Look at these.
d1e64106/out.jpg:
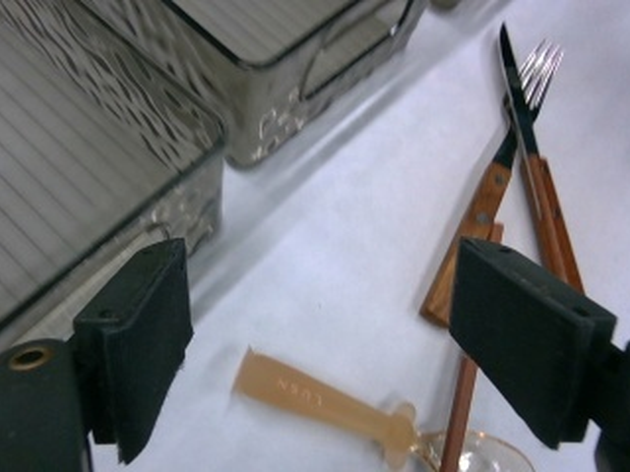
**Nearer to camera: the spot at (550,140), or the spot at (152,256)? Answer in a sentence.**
Pretty sure it's the spot at (152,256).

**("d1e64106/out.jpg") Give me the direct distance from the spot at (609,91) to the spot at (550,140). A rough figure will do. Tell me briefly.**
About 72 millimeters apart.

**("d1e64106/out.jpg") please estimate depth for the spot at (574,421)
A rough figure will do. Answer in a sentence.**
That's 74 millimeters.

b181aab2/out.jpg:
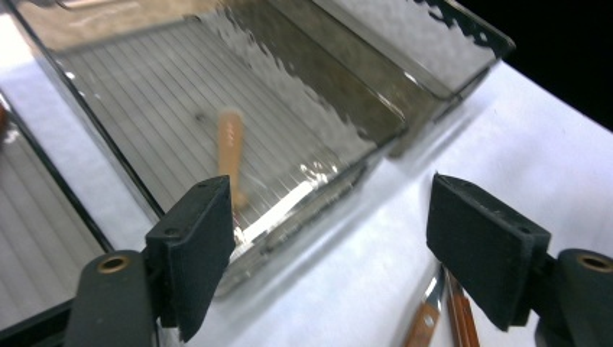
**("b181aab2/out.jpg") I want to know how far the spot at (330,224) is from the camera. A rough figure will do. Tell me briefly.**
Roughly 237 millimeters.

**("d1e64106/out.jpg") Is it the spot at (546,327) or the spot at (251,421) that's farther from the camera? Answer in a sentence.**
The more distant is the spot at (251,421).

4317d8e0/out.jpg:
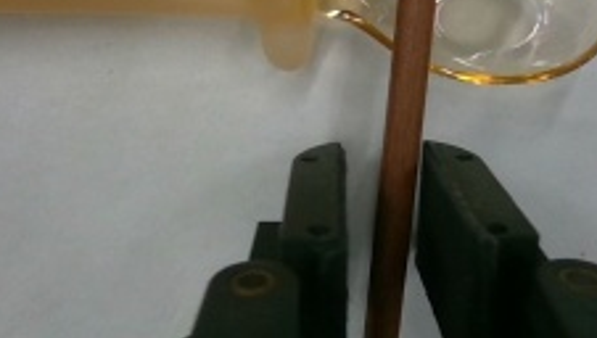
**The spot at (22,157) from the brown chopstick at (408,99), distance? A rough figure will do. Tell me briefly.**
~71 millimeters

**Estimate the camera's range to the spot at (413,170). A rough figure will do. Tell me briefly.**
87 millimeters or so.

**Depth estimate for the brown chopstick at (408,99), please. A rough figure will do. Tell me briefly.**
Somewhere near 84 millimeters.

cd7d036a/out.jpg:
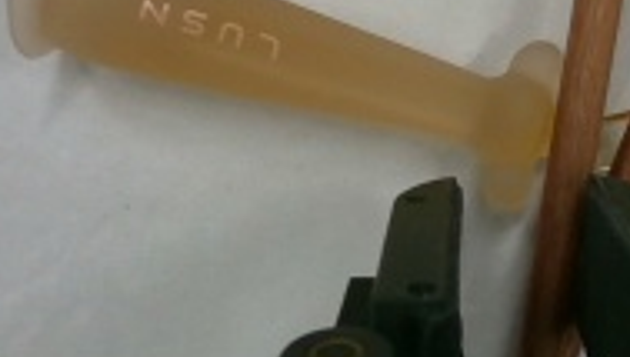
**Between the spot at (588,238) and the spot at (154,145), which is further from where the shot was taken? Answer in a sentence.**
The spot at (154,145) is farther.

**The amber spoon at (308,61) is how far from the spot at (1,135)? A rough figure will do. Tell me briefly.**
Somewhere around 49 millimeters.

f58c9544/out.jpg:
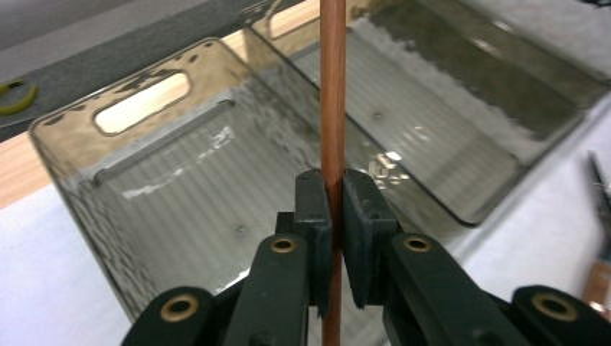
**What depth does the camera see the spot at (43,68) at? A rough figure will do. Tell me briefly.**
1281 millimeters from the camera.

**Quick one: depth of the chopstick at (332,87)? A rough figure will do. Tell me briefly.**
82 millimeters.

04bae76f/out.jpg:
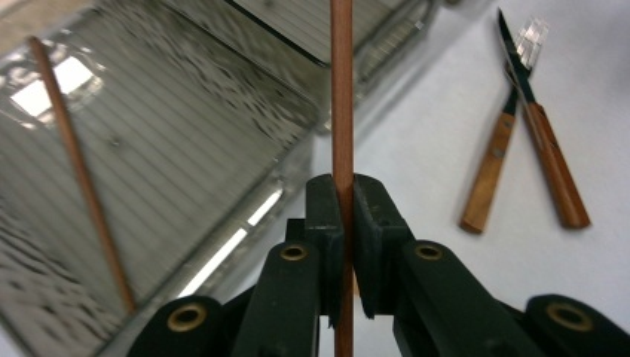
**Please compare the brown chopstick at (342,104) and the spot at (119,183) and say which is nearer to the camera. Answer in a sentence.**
The brown chopstick at (342,104) is the nearer one.

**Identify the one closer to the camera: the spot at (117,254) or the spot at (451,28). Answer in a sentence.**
The nearer one is the spot at (117,254).

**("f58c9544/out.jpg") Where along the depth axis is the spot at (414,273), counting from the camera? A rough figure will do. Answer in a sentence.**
It's 60 millimeters away.

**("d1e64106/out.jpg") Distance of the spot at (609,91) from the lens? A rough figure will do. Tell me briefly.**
Roughly 301 millimeters.

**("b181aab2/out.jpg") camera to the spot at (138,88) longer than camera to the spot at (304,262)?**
Yes

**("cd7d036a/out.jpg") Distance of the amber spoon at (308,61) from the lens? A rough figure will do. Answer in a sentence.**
The camera is 111 millimeters from the amber spoon at (308,61).

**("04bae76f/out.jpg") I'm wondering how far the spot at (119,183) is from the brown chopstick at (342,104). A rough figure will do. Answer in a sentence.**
I get 197 millimeters.

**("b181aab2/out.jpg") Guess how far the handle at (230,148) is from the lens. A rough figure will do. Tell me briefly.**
Roughly 244 millimeters.

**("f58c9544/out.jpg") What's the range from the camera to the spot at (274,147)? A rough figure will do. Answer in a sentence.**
It's 300 millimeters away.

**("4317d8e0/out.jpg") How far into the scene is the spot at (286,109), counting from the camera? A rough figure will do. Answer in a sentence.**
The spot at (286,109) sits about 108 millimeters away.

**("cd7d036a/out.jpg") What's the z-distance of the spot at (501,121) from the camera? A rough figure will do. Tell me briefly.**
Maybe 113 millimeters.

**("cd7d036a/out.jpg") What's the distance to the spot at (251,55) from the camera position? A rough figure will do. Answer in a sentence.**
It's 110 millimeters away.

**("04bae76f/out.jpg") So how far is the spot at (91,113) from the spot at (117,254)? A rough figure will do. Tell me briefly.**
~114 millimeters

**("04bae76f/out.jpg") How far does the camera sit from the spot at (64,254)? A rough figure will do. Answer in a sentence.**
That's 203 millimeters.

